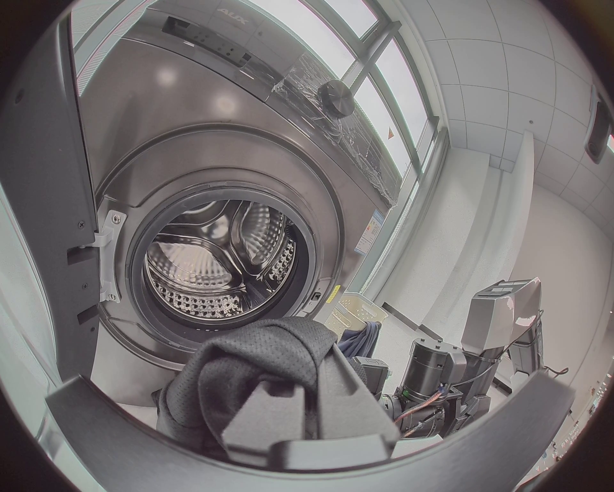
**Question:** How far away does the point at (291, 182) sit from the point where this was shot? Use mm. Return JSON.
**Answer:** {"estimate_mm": 238}

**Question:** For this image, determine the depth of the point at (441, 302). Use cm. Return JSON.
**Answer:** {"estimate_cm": 177.4}

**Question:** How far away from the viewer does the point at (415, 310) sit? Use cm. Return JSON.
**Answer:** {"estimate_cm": 182.7}

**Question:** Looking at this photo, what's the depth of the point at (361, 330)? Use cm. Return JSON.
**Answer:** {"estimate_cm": 64.7}

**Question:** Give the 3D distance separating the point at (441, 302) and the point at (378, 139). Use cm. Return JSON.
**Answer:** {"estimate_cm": 243.7}

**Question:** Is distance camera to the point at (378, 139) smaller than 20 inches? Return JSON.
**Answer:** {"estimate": true}

